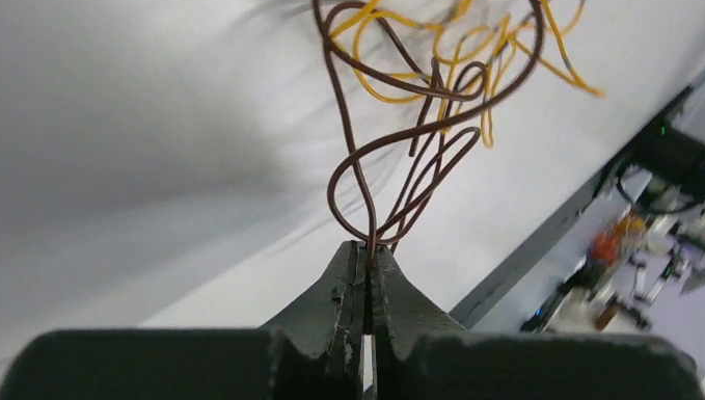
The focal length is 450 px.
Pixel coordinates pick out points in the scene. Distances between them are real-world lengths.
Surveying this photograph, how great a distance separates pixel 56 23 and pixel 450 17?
0.367 ft

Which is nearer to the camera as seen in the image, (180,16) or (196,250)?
(180,16)

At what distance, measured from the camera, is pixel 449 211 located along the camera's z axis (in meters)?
0.248

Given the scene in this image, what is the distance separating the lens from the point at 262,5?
101 millimetres

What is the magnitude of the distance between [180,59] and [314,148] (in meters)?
0.053

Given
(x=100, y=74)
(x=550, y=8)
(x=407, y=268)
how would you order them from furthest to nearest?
(x=407, y=268)
(x=550, y=8)
(x=100, y=74)

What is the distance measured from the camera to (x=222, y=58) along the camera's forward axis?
0.102 m

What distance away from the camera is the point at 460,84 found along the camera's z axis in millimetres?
175

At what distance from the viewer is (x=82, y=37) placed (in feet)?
0.268

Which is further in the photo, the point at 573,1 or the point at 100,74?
the point at 573,1

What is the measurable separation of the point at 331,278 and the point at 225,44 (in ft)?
0.191

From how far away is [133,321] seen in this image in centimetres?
13.4

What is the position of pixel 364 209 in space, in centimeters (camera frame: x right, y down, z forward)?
(0.5, 0.4, 18.4)

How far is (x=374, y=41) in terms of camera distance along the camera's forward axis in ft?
0.430

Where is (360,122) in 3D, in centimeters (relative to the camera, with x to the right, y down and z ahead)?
(0.3, -2.6, 14.9)

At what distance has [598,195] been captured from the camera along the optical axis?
553 mm

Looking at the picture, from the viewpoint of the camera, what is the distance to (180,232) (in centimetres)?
12.5

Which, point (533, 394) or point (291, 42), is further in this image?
point (291, 42)

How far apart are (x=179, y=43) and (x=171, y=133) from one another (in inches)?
0.84

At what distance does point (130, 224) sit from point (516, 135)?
0.674ft

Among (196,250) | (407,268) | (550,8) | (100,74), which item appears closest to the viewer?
(100,74)

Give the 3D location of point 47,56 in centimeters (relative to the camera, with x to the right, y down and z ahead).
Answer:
(-5.3, -2.5, 8.0)
